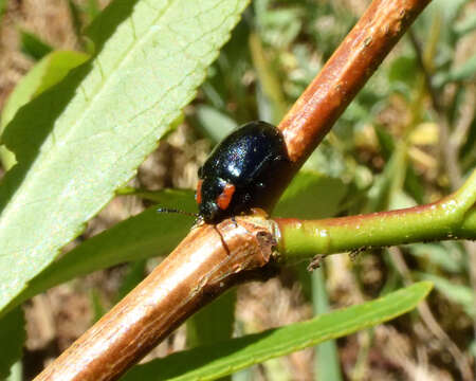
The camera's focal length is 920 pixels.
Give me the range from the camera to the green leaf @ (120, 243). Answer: 0.062 metres
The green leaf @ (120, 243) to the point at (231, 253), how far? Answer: 0.011 metres
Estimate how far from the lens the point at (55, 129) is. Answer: 0.060 metres
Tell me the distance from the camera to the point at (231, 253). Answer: 0.053 metres
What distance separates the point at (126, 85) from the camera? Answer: 0.059 metres
